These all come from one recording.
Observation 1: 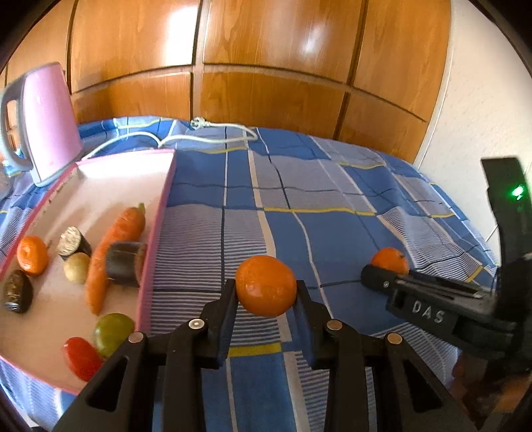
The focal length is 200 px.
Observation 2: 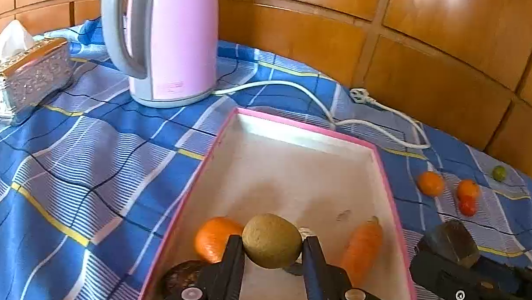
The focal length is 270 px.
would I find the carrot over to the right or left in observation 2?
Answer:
right
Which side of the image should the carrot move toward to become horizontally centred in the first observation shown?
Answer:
right
